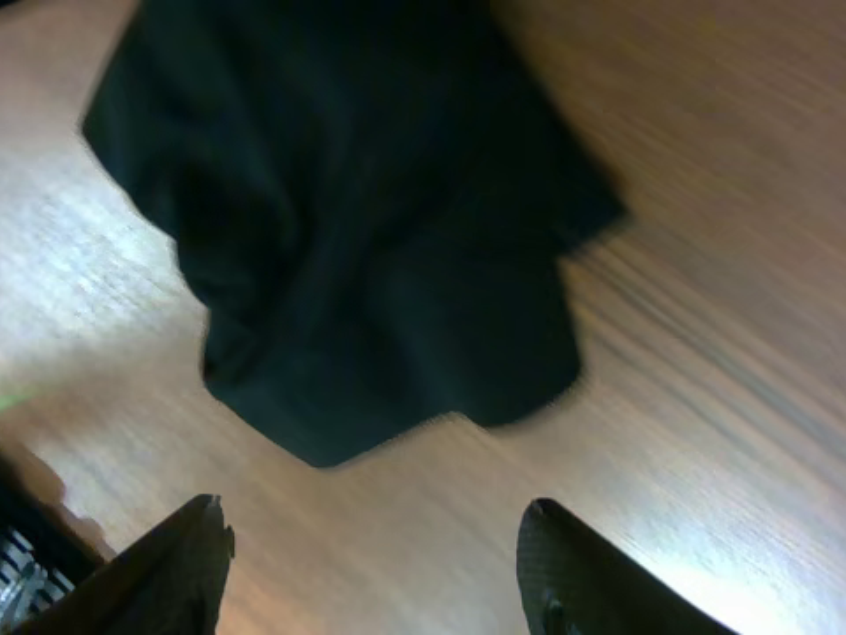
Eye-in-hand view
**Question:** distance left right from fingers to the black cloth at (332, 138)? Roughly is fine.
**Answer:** 2 centimeters to the left, approximately.

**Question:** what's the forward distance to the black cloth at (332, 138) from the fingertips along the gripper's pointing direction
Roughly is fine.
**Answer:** Around 18 centimeters forward.

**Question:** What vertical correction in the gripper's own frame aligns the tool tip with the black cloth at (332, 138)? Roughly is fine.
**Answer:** Move 4 centimeters up.

